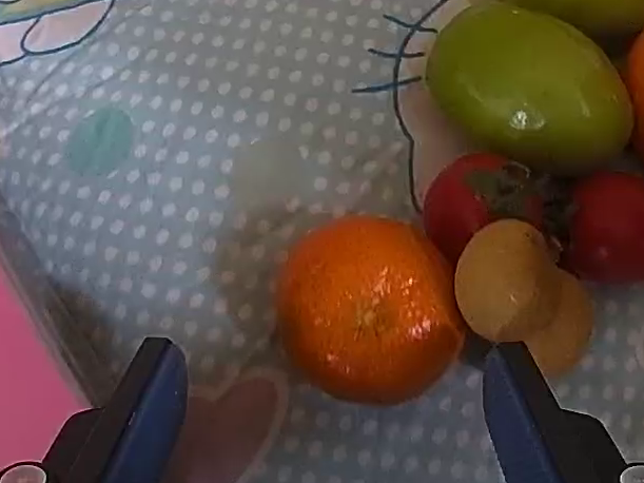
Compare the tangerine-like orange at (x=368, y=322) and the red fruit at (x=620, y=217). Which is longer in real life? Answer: The tangerine-like orange.
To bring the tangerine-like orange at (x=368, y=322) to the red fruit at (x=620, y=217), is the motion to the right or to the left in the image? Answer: Right.
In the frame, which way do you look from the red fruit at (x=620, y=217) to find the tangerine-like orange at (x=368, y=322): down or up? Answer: Down.
